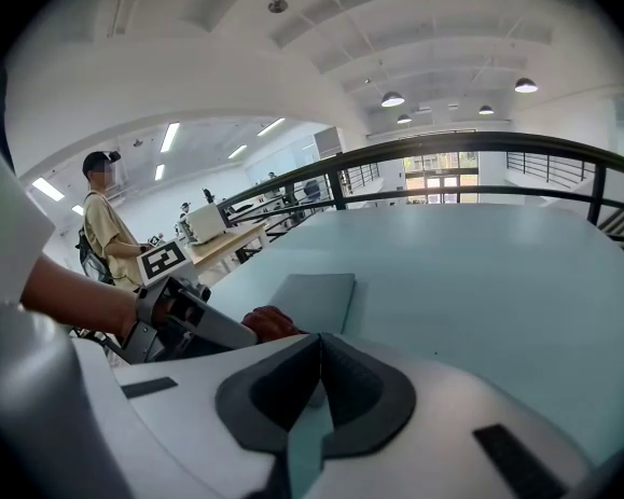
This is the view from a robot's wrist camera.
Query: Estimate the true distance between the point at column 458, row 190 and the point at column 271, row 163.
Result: I get 5.95 m.
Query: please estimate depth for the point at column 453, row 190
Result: It's roughly 0.55 m from the lens.
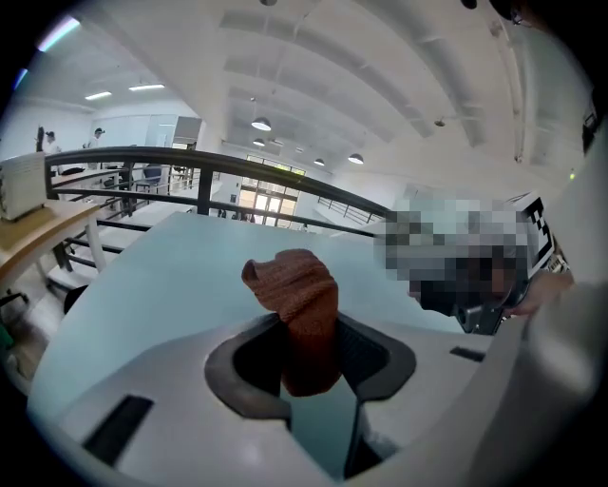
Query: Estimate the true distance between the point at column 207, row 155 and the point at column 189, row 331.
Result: I get 0.68 m.
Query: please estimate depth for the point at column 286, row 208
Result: It's roughly 6.67 m from the lens.
